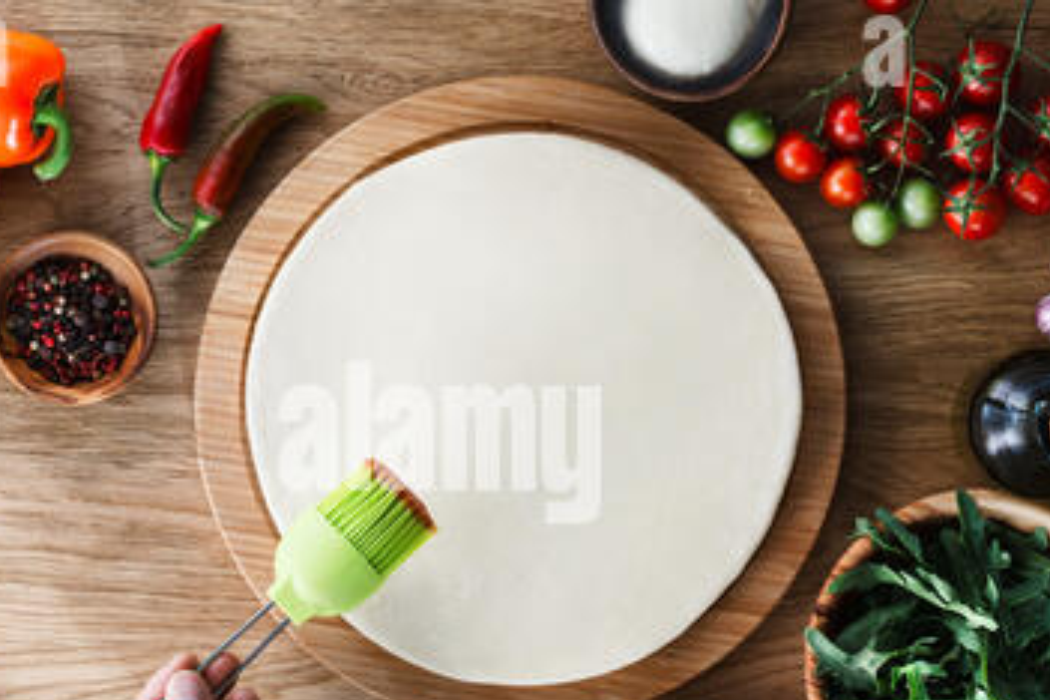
(1) How far off is the round pizza dough seen at (569, 384) from whoever took this picture?
Solution: 84.2 centimetres
(2) the depth at the silicone pastry brush seen at (300, 593)?
Solution: 78.6 centimetres
(3) I'd like to know the distance between the red chili pepper seen at (175, 115) and the round pizza dough seen at (569, 384).
Solution: 24.8 centimetres
